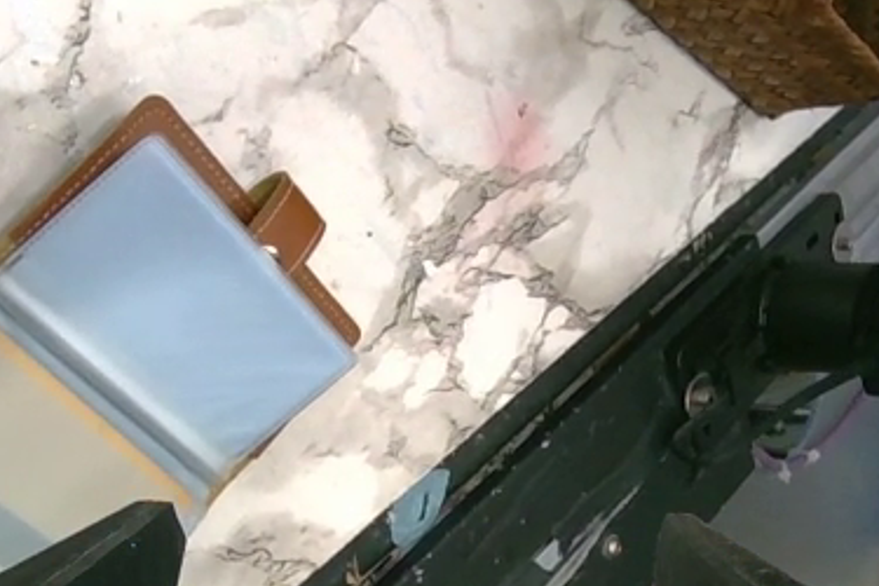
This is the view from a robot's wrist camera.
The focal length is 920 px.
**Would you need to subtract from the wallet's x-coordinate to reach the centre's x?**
no

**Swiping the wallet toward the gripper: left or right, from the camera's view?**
right

